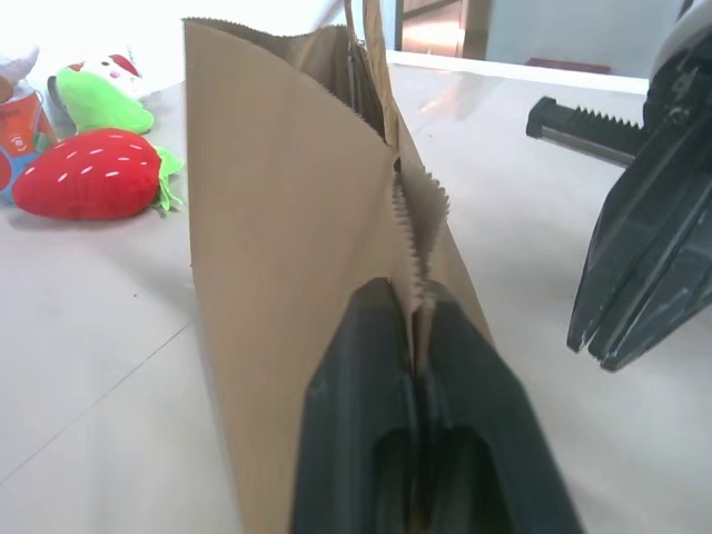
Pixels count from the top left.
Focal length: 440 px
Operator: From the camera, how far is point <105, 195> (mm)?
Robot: about 330 millimeters
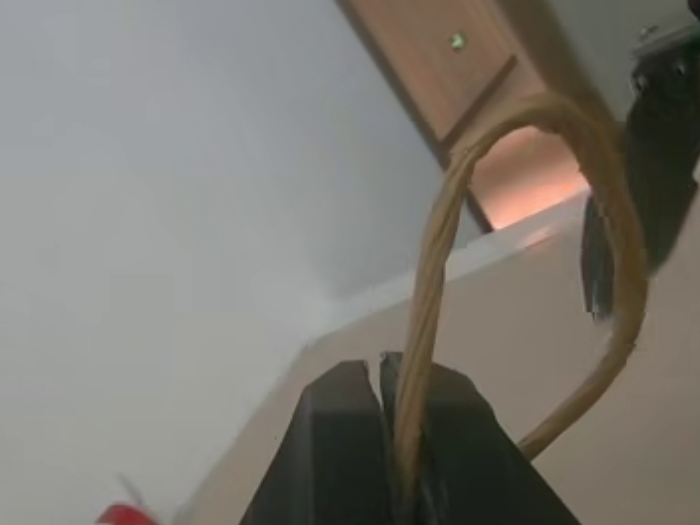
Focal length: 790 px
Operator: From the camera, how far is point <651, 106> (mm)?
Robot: about 209 millimeters
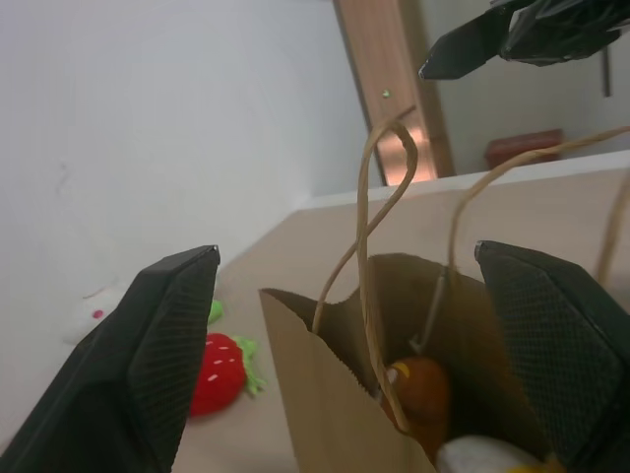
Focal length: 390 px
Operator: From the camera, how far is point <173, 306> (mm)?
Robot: about 71 millimeters
